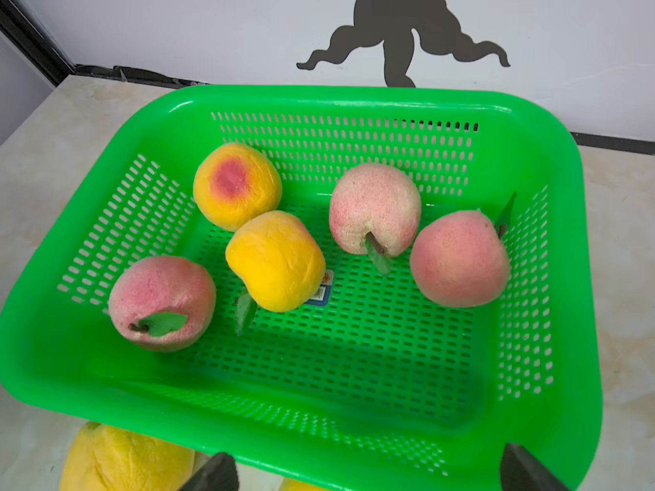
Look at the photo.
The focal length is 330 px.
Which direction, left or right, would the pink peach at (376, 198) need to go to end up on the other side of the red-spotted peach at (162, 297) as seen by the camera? left
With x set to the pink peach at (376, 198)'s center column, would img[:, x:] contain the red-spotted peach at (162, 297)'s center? no
